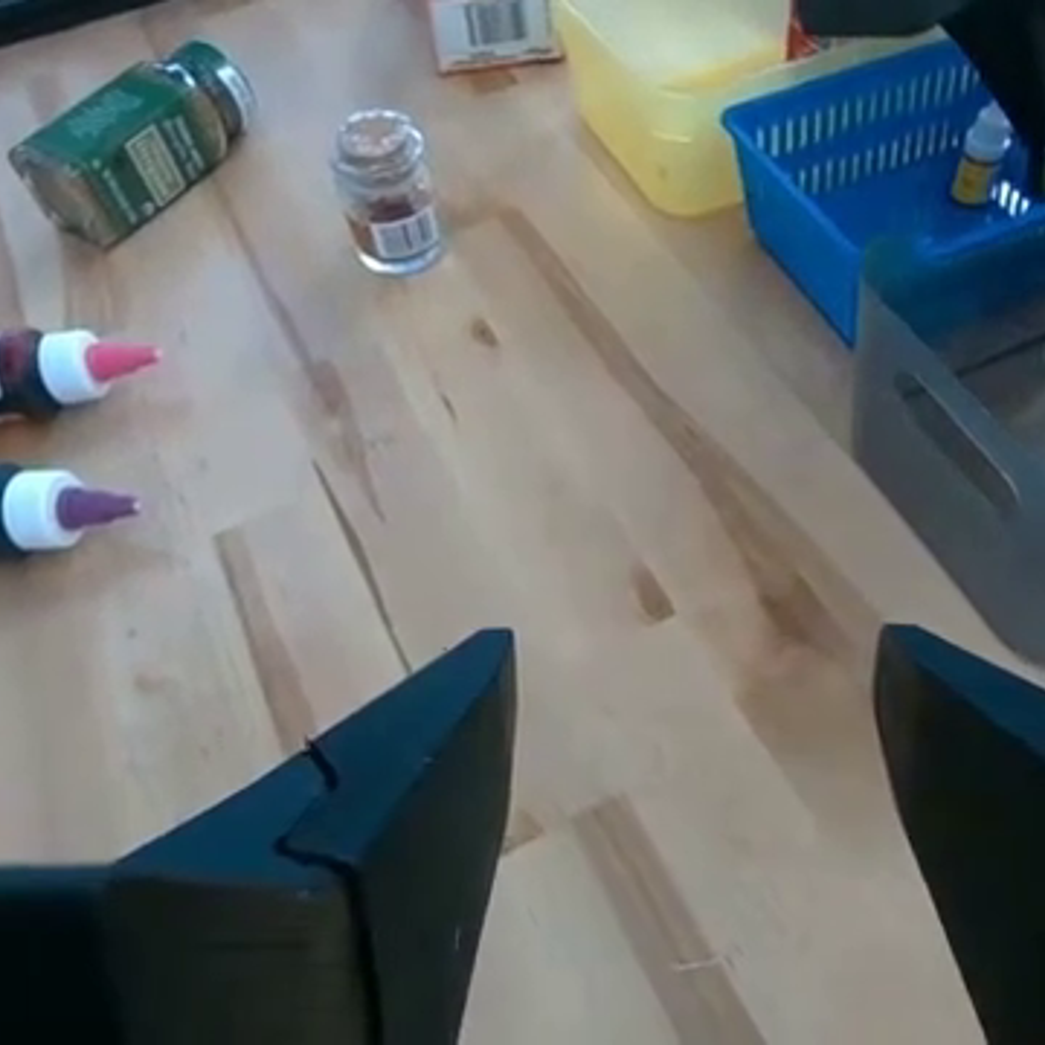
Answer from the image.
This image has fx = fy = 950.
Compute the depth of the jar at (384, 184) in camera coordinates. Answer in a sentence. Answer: In camera coordinates, the jar at (384, 184) has a depth of 38.4 cm.
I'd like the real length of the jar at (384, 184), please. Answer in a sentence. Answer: The estimated length of the jar at (384, 184) is 6.7 cm.
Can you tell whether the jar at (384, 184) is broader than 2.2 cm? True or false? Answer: True.
